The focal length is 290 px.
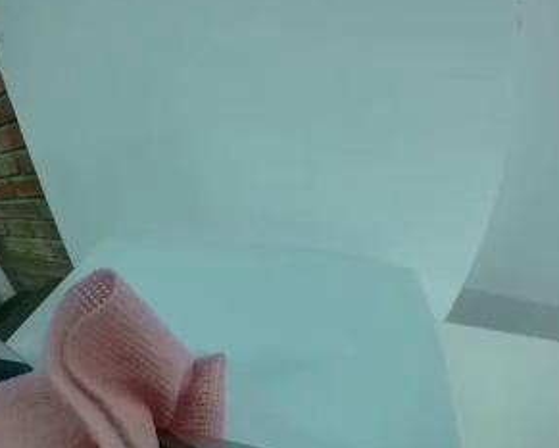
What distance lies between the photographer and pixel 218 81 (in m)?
0.19

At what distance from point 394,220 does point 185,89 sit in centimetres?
16.8

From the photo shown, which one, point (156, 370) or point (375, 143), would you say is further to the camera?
point (375, 143)

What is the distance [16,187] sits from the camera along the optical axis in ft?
1.60

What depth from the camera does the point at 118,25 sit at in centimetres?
17.5

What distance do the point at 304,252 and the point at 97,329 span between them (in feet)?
0.58

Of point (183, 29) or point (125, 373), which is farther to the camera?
point (183, 29)

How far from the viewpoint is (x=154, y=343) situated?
0.09 m

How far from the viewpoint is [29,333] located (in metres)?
0.12

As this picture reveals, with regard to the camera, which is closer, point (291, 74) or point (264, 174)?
point (291, 74)

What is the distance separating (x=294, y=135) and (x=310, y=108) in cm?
2.0

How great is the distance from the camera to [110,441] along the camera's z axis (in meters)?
0.06

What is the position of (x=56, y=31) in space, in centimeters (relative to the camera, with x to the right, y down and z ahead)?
(-15.9, -17.0, 17.6)

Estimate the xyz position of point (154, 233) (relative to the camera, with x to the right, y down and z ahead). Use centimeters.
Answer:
(-11.5, 0.6, 25.8)

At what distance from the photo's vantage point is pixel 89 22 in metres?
0.17

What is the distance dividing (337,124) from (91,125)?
7.60 inches

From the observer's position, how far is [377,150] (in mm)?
198

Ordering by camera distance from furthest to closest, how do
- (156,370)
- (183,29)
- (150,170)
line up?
(150,170) > (183,29) > (156,370)

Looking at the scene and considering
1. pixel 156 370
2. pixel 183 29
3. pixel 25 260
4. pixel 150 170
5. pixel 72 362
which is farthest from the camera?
pixel 25 260

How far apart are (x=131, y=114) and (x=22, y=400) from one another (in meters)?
0.21

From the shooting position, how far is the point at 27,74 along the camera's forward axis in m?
0.19

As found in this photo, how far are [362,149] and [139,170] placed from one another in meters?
0.17

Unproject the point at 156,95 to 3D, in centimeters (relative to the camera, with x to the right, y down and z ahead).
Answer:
(-8.2, -9.8, 19.8)
